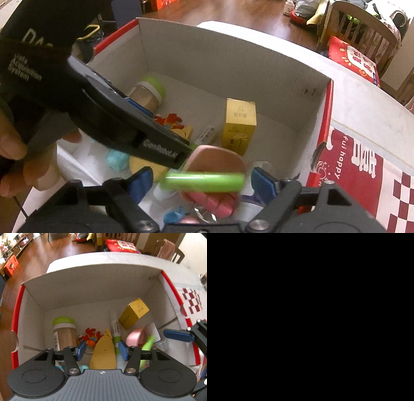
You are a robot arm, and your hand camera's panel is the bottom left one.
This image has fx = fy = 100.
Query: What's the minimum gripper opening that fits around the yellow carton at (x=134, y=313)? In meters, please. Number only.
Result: 0.029
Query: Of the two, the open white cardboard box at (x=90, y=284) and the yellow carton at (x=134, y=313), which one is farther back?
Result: open white cardboard box
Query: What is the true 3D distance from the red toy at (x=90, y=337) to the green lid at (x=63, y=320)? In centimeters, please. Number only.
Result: 6.2
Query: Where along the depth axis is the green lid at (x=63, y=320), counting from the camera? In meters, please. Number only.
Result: 0.164
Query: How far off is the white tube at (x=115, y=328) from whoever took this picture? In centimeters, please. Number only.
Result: 19.6
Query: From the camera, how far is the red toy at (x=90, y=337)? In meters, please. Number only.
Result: 0.186
